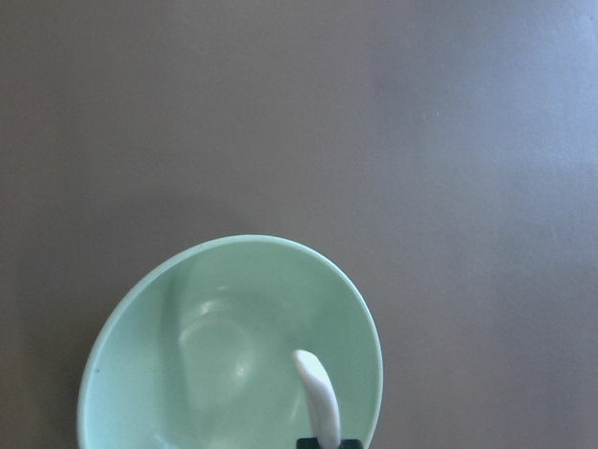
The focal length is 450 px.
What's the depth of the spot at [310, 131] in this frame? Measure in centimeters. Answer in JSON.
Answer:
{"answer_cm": 28}
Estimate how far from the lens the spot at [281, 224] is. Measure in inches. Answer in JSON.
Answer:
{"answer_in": 10}
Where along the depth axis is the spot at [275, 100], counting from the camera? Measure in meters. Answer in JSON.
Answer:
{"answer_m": 0.27}
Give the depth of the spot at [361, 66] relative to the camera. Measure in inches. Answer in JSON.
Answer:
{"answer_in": 12}
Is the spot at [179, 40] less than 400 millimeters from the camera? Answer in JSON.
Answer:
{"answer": true}
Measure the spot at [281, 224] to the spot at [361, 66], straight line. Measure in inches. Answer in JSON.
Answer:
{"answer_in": 5}
